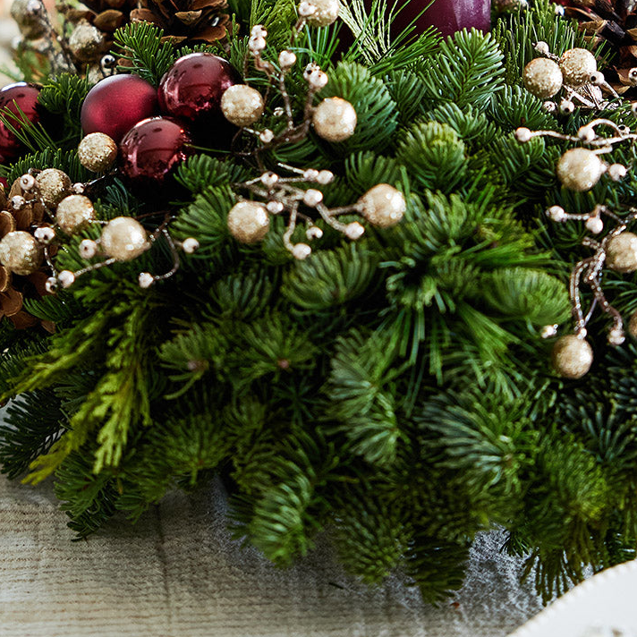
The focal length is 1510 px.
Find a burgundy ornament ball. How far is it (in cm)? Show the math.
Location: (197, 89)
Opposite edges: (180, 118), (218, 55)
Apparent size = sqrt((218 - 180)**2 + (118 - 55)**2) = 74 px
Actual size ~ 2.9 cm
Distance = focal length * actual size / apparent size = 1510 * 2.9 / 74 = 59.2 cm
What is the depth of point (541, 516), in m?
0.55
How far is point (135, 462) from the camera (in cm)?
56.6
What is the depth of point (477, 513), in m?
0.54
